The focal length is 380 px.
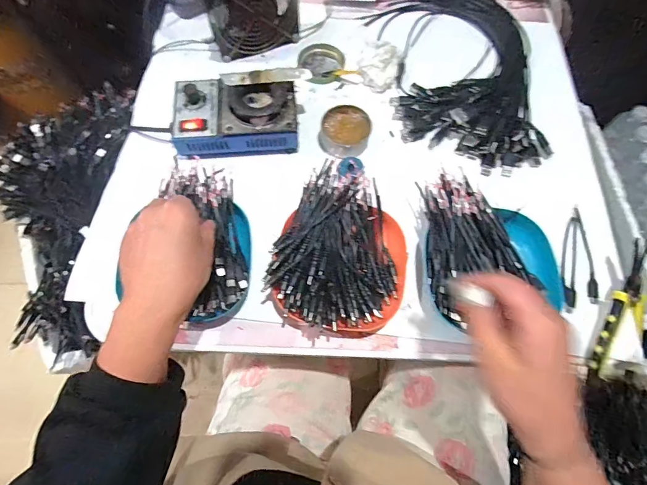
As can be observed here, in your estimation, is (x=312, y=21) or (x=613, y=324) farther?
(x=312, y=21)

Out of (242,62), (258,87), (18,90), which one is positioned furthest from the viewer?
(18,90)

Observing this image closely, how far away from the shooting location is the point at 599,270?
42.9 centimetres

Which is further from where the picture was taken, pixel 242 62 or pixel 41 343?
pixel 41 343

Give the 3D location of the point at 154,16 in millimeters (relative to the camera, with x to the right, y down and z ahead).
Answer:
(-254, -340, 570)

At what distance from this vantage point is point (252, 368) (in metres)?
0.480

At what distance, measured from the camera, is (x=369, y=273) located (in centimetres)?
40.2

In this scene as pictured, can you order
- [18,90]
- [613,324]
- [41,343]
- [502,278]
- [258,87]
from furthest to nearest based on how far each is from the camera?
[18,90] → [41,343] → [258,87] → [613,324] → [502,278]

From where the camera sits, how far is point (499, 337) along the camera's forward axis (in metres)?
0.273

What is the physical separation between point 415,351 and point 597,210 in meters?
0.285

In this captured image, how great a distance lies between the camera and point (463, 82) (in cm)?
51.6

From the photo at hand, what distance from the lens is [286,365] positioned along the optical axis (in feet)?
1.523

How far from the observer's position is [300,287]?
37.1 cm

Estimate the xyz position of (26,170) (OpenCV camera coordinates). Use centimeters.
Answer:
(-55.7, -13.5, 71.2)

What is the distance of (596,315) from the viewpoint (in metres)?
0.408

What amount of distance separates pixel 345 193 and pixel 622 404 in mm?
541

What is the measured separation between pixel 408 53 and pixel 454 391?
45.3 cm

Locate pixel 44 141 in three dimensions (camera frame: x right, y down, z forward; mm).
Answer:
(-514, -186, 701)

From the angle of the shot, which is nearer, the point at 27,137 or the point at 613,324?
the point at 613,324

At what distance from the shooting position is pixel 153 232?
1.020 feet

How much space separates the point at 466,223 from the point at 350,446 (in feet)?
0.855

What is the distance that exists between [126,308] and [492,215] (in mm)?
368

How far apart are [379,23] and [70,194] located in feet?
2.057
